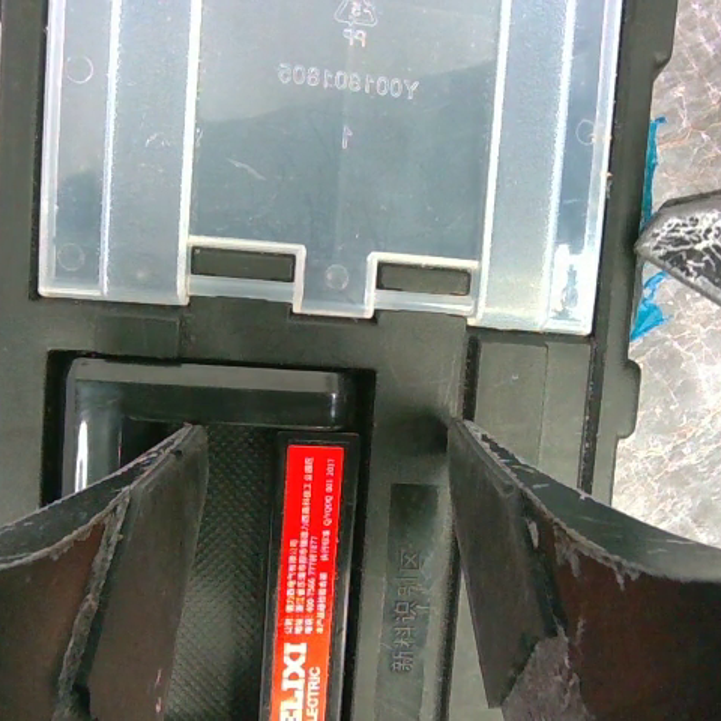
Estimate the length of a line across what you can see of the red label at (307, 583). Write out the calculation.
True span ≈ 1.4 cm
Edge pixels: (277, 581), (334, 585)
Apparent span = √((334 - 277)² + (585 - 581)²) = 57 px
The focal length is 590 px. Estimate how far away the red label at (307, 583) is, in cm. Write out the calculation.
Depth = focal length × true span / apparent span = 590 × 1.4 / 57 = 14.5 cm
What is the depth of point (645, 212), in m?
0.160
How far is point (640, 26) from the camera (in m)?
0.153
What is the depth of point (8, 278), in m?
0.135
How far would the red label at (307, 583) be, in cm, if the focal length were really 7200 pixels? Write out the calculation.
Depth = focal length × true span / apparent span = 7200 × 1.4 / 57 = 176.8 cm
